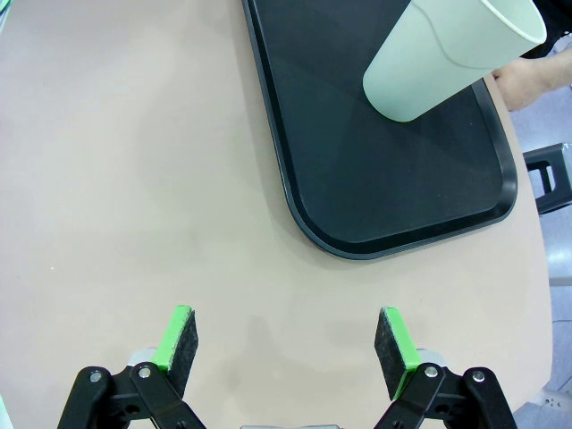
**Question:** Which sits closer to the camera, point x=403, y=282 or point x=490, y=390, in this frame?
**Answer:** point x=490, y=390

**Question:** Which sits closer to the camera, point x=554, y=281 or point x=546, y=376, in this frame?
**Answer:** point x=546, y=376

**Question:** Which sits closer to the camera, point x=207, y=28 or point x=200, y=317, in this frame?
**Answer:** point x=200, y=317

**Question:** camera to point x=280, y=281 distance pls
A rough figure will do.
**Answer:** 245 millimetres

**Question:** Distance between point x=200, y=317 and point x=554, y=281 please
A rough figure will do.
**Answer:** 1815 millimetres

